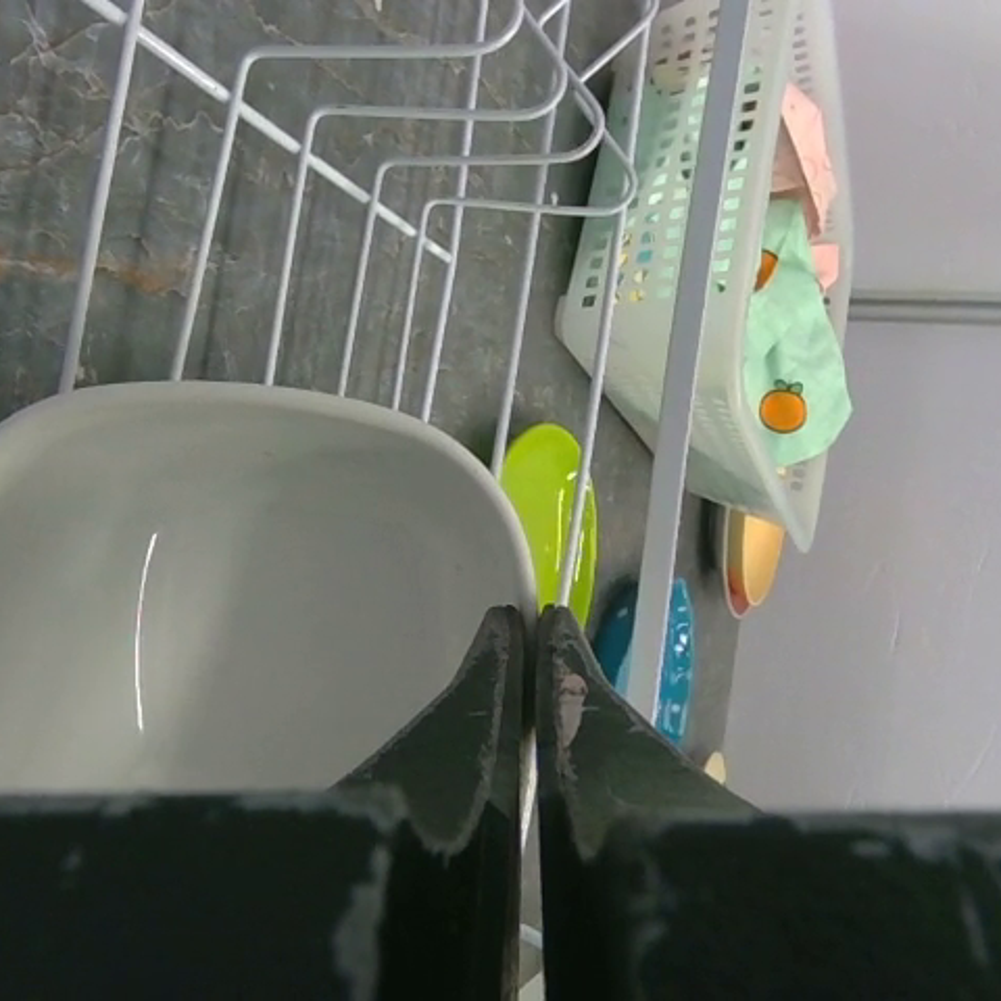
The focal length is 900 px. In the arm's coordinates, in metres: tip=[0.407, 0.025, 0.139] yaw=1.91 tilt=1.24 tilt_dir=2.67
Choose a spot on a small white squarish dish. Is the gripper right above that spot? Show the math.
Small white squarish dish: pixel (224, 557)
Spot straight below the gripper: (301, 584)
Gap right in the picture ≈ -0.005 m
Gap up in the picture ≈ 0.005 m
Picture right, in the arm's axes = (cos(yaw), sin(yaw)) = (cos(1.91), sin(1.91)) = (-0.333, 0.943)
Picture up, in the arm's axes = (-sin(yaw), cos(yaw)) = (-0.943, -0.333)
Move = gap right * picture right + gap up * picture up = -0.005 * (-0.333, 0.943) + 0.005 * (-0.943, -0.333) = (-0.003, -0.006) m
Target = tip + move = (0.407, 0.025) + (-0.003, -0.006) = (0.404, 0.019) m
Distance to move = sqrt((-0.003)^2 + (-0.006)^2) = 0.007 m
Lined up (within 0.02 m)? 0.007 < 0.02, so yes
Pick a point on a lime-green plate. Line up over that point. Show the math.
Lime-green plate: pixel (543, 459)
Spot straight below the gripper: (301, 584)
Gap right in the picture ≈ 0.260 m
Gap up in the picture ≈ -0.011 m, after correcting for the viewing angle (in raw pixels, the point is above the landing spot)
Picture right, in the arm's axes = (cos(yaw), sin(yaw)) = (cos(1.91), sin(1.91)) = (-0.333, 0.943)
Picture up, in the arm's axes = (-sin(yaw), cos(yaw)) = (-0.943, -0.333)
Move = gap right * picture right + gap up * picture up = 0.260 * (-0.333, 0.943) + (-0.011) * (-0.943, -0.333) = (-0.076, 0.249) m
Target = tip + move = (0.407, 0.025) + (-0.076, 0.249) = (0.331, 0.274) m
Distance to move = sqrt((-0.076)^2 + 0.249^2) = 0.260 m
Lined up to begin with (within 0.02 m)? 0.260 >= 0.02, so no
